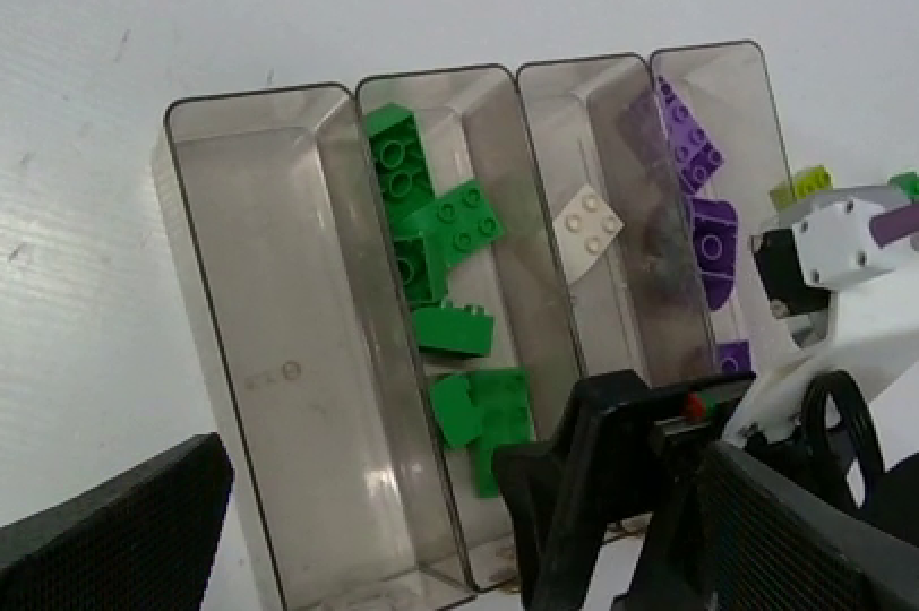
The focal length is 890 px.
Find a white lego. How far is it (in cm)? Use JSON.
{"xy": [585, 229], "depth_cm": 46.5}
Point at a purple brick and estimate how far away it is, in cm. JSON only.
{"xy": [732, 354], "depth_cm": 50.0}
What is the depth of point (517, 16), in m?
0.477
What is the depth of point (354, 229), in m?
0.412
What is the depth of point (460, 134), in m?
0.458
